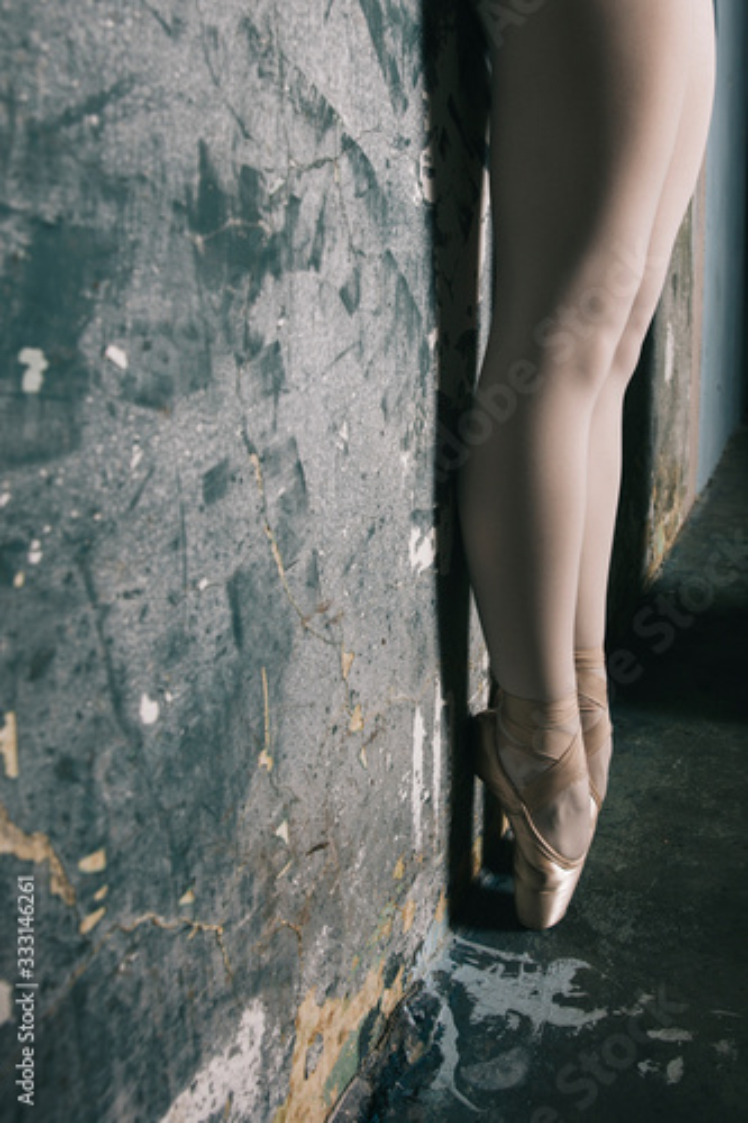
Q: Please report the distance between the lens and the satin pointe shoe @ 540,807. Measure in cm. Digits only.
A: 153.7
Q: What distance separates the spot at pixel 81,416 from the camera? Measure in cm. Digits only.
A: 100.7
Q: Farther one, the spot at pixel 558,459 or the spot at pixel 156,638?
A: spot at pixel 558,459
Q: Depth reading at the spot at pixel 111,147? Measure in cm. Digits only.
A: 101.0
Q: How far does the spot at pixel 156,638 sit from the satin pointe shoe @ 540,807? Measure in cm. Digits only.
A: 61.7
